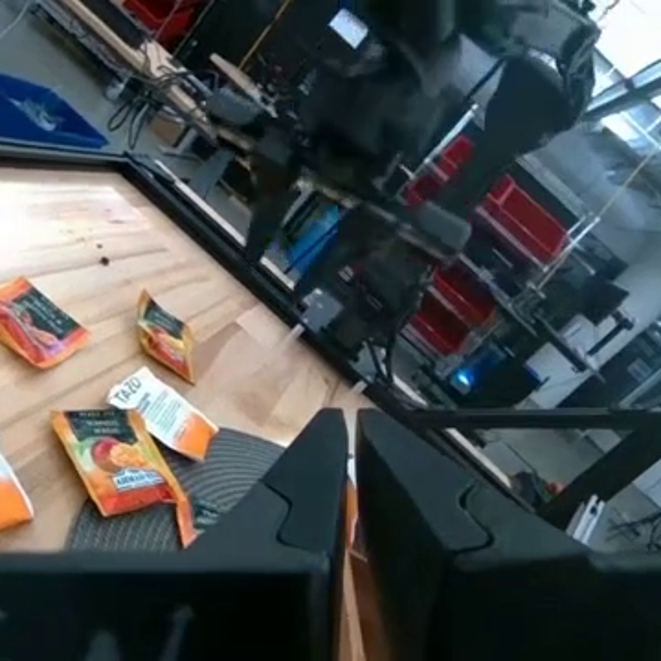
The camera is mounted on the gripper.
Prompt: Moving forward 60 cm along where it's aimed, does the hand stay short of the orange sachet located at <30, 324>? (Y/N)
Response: N

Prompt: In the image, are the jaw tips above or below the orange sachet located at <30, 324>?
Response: below

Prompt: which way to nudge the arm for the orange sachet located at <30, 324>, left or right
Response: left

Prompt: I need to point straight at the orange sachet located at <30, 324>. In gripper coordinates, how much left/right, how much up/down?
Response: 19.2 cm to the left, then 7.3 cm down

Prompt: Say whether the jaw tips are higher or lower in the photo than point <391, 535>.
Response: higher

